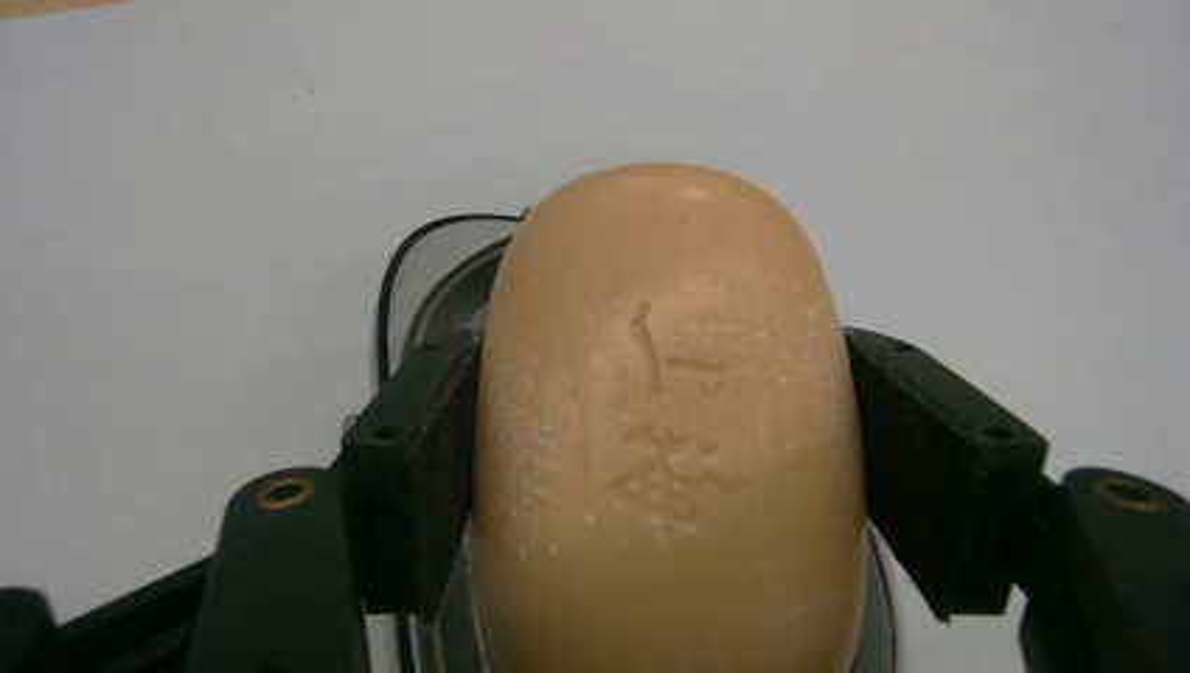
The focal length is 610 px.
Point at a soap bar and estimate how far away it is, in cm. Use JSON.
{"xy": [666, 508], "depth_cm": 7.2}
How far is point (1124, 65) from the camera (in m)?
0.263
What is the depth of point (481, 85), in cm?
24.1
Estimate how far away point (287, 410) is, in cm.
17.1
